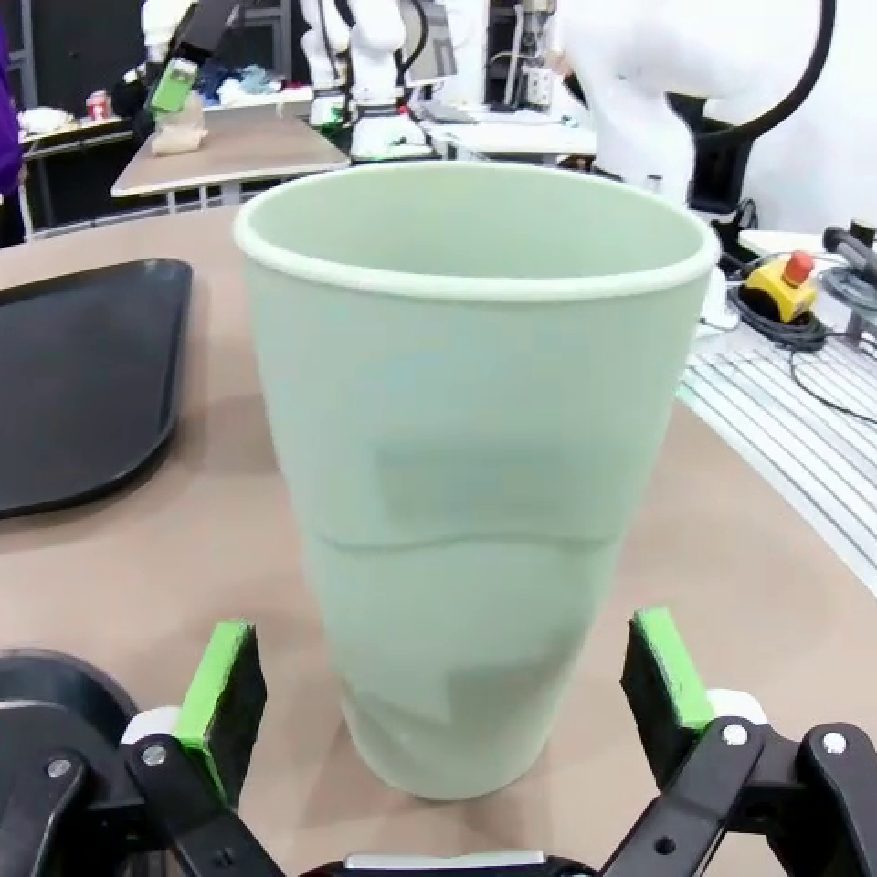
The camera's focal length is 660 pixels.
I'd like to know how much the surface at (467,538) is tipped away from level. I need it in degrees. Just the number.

85

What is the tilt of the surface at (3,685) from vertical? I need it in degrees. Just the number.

48

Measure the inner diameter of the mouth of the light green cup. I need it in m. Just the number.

0.079

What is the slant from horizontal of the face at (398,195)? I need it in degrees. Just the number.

78

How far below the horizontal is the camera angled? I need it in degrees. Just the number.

34

